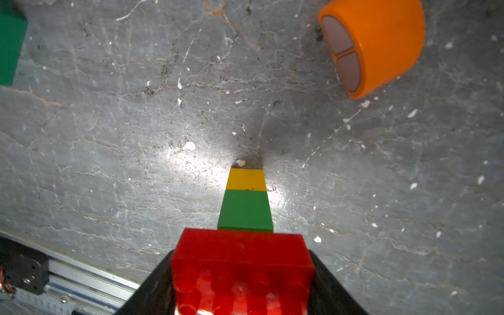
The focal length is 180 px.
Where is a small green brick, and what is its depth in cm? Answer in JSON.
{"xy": [245, 212], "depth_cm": 11.1}
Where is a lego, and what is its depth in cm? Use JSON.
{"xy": [239, 271], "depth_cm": 7.8}
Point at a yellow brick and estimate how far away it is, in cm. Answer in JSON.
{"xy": [244, 179], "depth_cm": 14.6}
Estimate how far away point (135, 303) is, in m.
0.065
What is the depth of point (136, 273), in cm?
23.4
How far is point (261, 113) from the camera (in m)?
0.153
